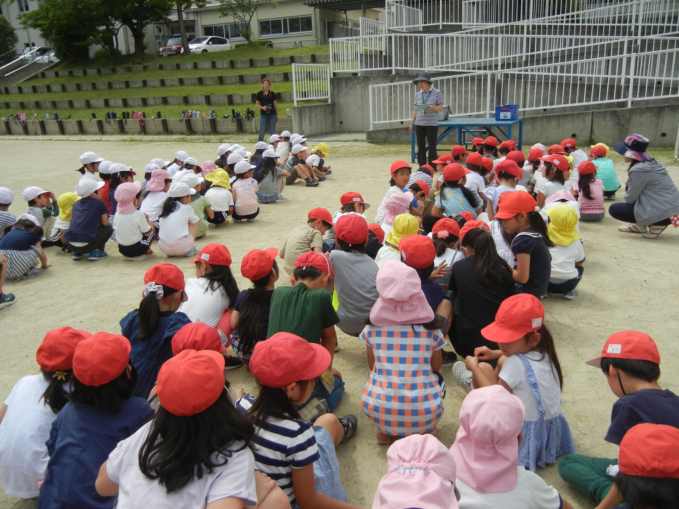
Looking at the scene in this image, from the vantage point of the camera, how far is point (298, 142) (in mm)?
10430

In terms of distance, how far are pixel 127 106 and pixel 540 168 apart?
936 inches

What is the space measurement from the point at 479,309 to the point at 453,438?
0.89 meters

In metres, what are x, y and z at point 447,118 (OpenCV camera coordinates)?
(2.40, -3.04, 11.58)

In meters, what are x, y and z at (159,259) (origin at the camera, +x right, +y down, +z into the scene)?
(-2.23, 0.06, 6.48)

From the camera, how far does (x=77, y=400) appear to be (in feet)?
7.84

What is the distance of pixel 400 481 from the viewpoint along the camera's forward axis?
71.1 inches

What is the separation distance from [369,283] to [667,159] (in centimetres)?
941

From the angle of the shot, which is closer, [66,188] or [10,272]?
[10,272]

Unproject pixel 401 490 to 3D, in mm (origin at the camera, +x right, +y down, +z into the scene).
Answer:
(214, 811, 1787)

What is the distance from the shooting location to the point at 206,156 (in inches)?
534

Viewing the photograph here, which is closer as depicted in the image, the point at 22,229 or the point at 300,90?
the point at 22,229

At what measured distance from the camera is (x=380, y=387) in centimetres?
296

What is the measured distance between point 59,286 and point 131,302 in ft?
3.81

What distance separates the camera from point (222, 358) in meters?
2.10

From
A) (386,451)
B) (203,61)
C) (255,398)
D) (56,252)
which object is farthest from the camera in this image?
(203,61)

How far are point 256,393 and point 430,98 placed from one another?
786 centimetres

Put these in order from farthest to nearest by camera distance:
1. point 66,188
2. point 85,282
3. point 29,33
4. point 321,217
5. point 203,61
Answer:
point 29,33 > point 203,61 > point 66,188 > point 85,282 > point 321,217

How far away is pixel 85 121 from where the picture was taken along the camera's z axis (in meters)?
22.5

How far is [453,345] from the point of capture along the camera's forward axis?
3.82 m

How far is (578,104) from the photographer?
12.8 metres

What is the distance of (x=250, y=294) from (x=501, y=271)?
173 cm

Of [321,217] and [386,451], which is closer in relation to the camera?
[386,451]
